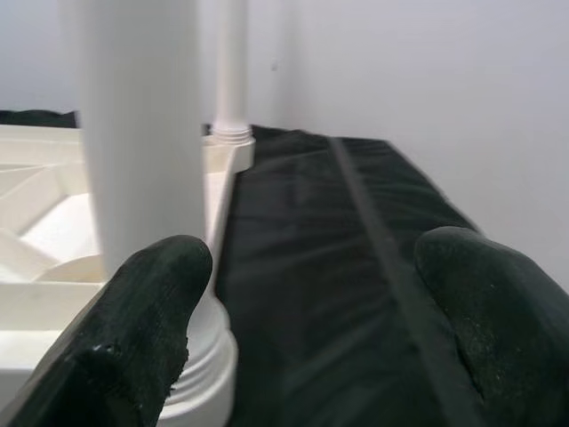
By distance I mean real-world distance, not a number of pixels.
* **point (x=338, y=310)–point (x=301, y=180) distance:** 22 cm
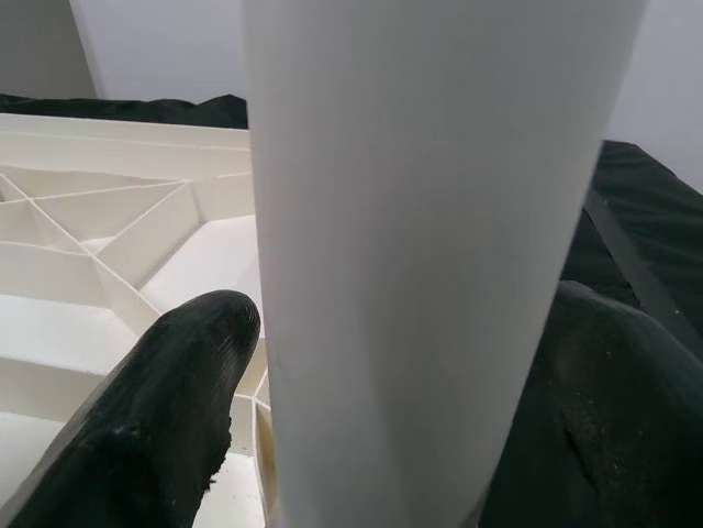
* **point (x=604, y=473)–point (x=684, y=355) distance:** 2 cm
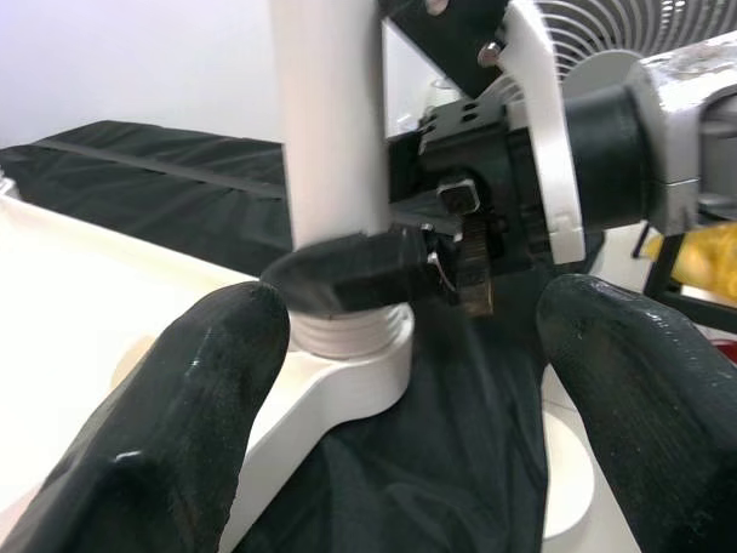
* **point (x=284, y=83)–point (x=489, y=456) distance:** 16 cm
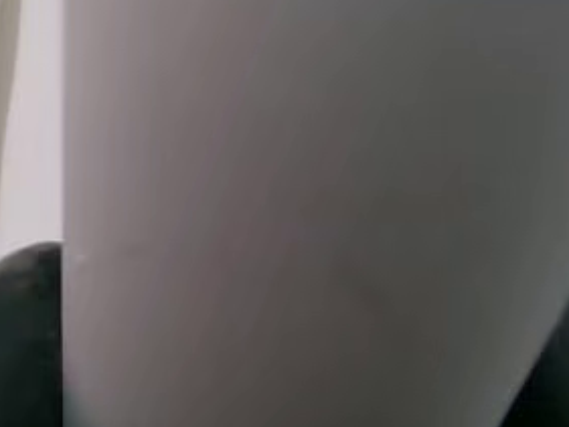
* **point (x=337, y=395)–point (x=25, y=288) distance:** 3 cm
